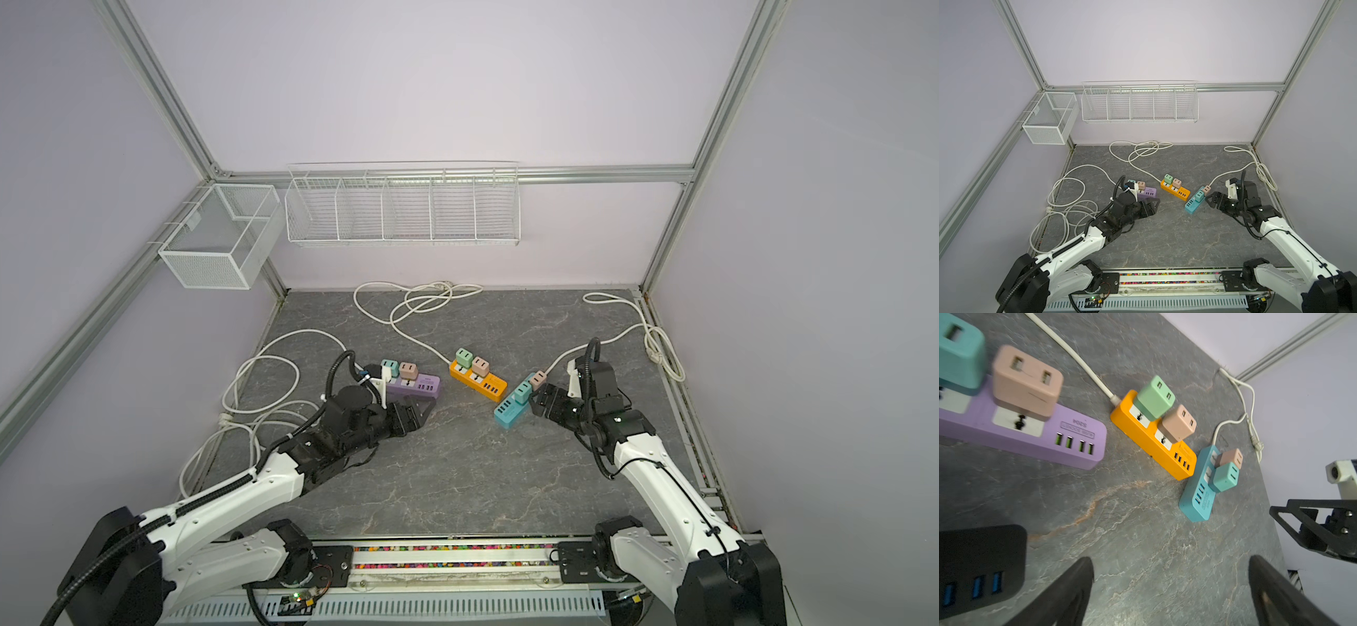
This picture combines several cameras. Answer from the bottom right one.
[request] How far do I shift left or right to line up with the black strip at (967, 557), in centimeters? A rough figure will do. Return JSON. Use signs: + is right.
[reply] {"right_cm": -13}
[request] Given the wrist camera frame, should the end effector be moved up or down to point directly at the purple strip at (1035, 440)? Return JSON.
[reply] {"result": "up"}
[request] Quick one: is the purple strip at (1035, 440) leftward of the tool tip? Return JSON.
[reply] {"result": true}
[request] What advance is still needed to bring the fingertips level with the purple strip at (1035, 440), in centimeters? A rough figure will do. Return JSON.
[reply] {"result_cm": 10}
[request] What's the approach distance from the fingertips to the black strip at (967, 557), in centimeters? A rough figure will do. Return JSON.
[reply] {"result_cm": 2}
